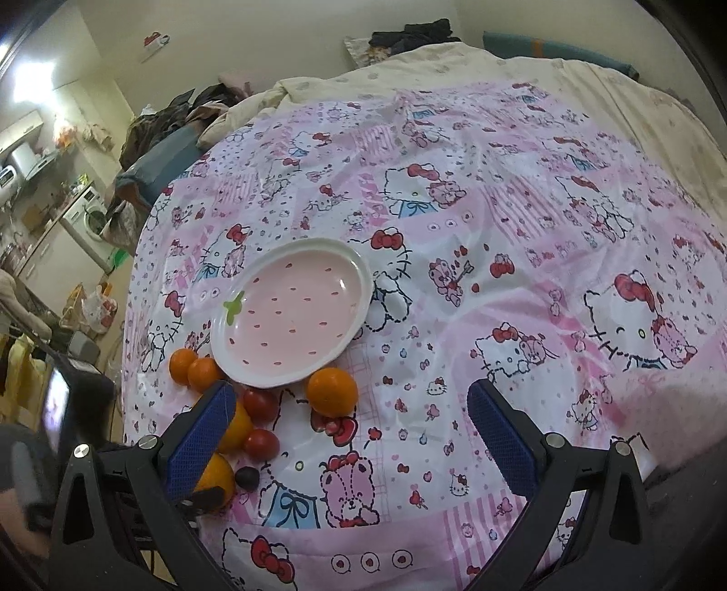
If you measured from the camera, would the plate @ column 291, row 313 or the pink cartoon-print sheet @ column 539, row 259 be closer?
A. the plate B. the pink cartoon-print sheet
B. the pink cartoon-print sheet
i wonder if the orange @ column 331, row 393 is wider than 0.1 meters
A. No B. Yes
A. No
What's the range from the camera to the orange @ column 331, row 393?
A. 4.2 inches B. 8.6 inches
B. 8.6 inches
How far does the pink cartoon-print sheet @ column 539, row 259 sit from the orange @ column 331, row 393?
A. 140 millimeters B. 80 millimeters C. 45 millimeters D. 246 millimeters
D. 246 millimeters
